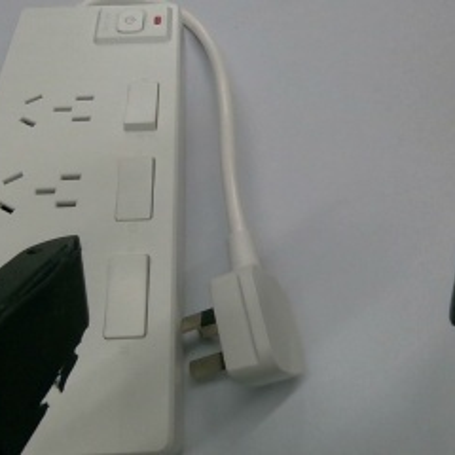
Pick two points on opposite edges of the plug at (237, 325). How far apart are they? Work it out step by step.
True size ≈ 3.6 cm
Opposite edges: (226, 273), (251, 384)
Size in the image = √((251 - 226)² + (384 - 273)²) = 114 px
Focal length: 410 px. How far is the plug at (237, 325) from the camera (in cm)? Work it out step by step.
Distance from the camera = focal length × true size / size in the image = 410 × 3.6 / 114 = 12.9 cm
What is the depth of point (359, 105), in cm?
21.9
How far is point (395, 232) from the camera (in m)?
0.181
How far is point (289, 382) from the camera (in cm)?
15.1
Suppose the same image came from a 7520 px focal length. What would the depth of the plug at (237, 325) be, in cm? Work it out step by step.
Distance from the camera = focal length × true size / size in the image = 7520 × 3.6 / 114 = 237.5 cm
